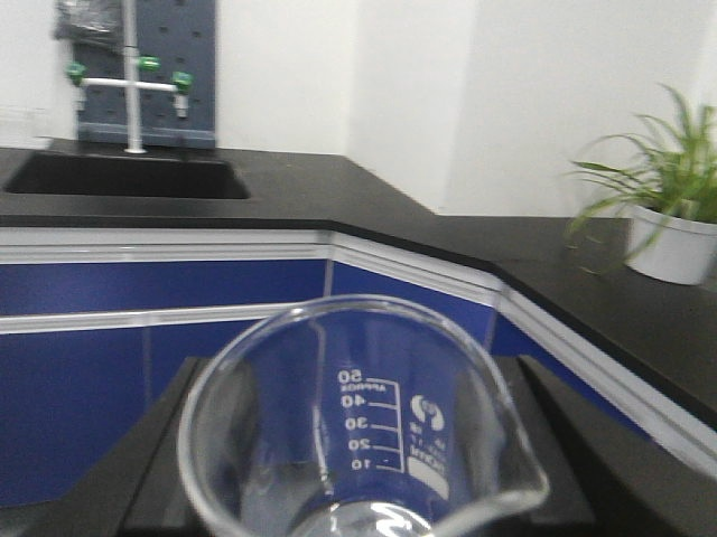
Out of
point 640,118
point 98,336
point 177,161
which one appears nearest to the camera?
point 98,336

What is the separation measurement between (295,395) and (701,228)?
1.113 m

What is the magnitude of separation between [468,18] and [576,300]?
0.663 m

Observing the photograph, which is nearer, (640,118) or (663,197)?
(663,197)

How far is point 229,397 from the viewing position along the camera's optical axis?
10.0 centimetres

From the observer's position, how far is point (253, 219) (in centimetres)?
115.5

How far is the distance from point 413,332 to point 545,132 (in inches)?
53.58

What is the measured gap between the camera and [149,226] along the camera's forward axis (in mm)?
1092

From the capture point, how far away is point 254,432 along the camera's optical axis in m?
0.105

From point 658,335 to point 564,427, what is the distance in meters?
0.890

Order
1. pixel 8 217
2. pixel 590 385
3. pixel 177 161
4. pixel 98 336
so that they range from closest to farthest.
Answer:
pixel 590 385, pixel 8 217, pixel 98 336, pixel 177 161

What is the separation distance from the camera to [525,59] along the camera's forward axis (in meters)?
1.279

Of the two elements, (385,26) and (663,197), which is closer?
(663,197)

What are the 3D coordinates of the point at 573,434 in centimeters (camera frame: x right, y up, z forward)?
(3.3, -2.8, 8.4)

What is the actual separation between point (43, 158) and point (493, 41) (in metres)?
1.165

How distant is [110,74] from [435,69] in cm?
94.8

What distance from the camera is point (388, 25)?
159.4cm

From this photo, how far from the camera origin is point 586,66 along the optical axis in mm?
1344

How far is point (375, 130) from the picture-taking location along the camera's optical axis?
66.42 inches

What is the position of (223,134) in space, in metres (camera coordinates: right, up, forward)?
(-0.438, 0.381, 1.803)

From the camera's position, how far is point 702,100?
1466mm

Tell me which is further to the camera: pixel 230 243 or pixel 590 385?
pixel 230 243

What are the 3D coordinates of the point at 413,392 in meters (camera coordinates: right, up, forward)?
(0.012, -0.029, 0.115)
